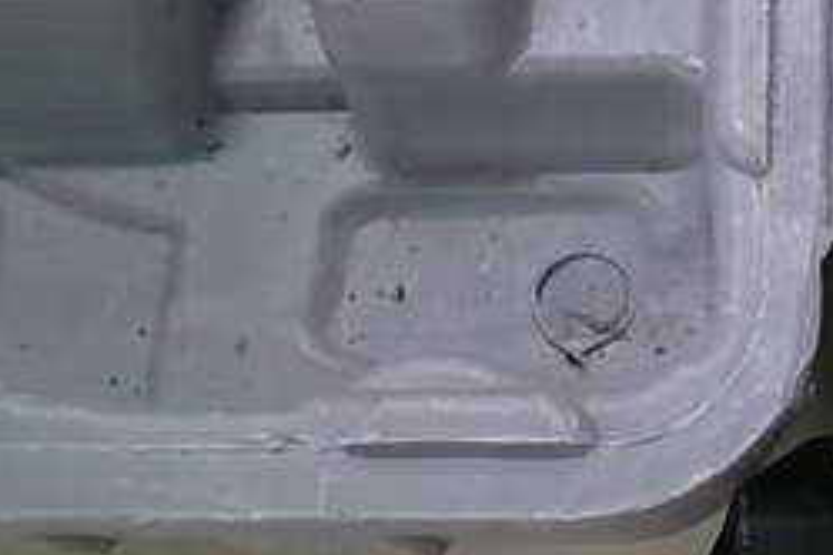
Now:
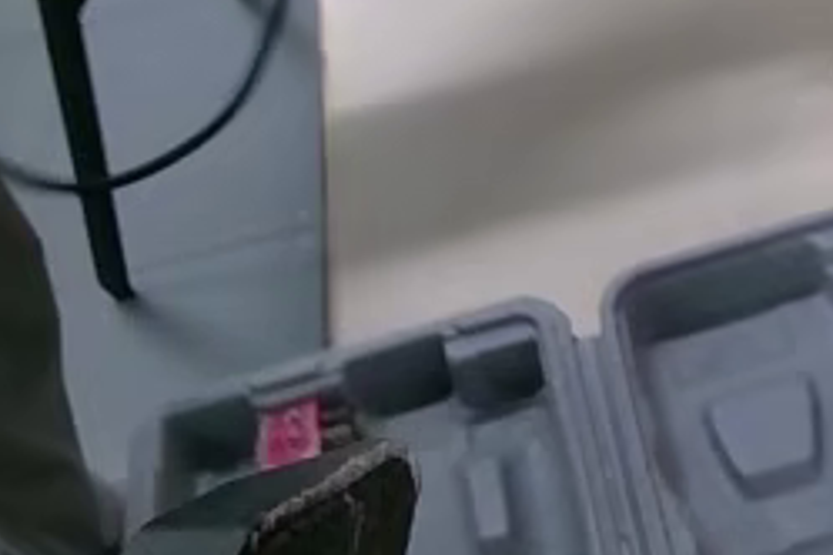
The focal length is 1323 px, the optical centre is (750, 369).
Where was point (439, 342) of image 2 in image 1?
out of view
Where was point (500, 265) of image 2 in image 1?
out of view
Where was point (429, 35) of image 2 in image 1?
out of view
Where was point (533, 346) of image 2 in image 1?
out of view
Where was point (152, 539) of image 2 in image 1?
on the gripper
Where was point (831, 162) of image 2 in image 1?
out of view
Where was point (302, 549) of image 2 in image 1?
on the gripper
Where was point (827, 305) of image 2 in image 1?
out of view
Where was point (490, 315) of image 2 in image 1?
out of view
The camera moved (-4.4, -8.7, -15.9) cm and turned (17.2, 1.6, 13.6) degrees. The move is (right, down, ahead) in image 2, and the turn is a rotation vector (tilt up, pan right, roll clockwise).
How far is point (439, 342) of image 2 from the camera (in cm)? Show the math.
In image 1: out of view, so can't triangulate
Depth ≈ 35.0 cm
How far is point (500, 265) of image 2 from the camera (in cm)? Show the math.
In image 1: out of view, so can't triangulate
Depth ≈ 39.0 cm
